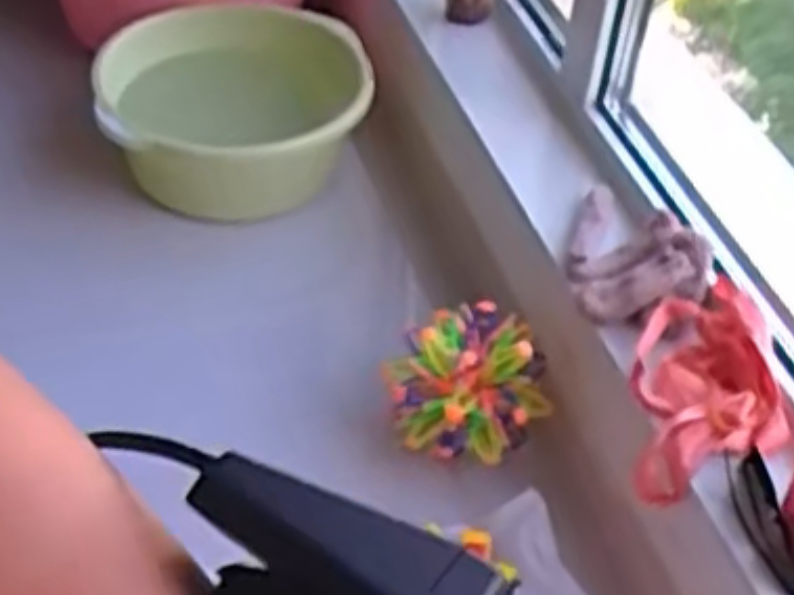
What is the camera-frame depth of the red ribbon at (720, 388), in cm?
110.6
